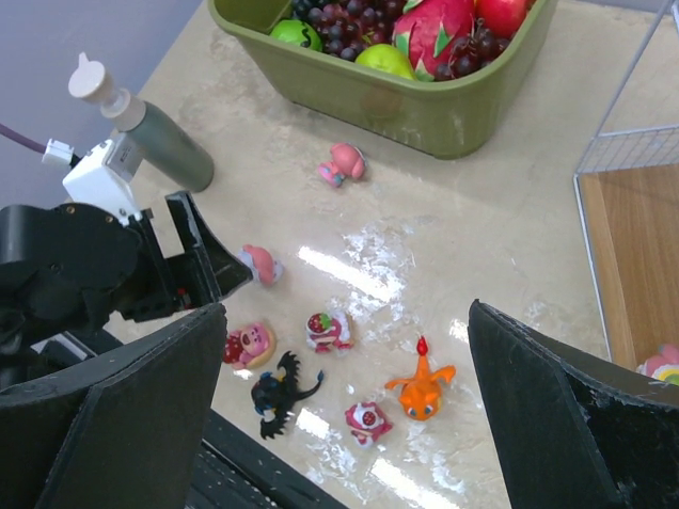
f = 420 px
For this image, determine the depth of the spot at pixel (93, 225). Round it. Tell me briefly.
Approximately 27 cm.
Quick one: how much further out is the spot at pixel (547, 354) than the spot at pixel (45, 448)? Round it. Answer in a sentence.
My estimate is 3 cm.
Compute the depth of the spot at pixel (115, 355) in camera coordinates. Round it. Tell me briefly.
Maybe 10 cm.
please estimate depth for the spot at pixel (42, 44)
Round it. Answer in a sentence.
That's 62 cm.
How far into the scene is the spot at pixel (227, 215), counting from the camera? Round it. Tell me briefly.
61 cm.
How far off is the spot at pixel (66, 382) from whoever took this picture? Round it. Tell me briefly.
About 8 cm.
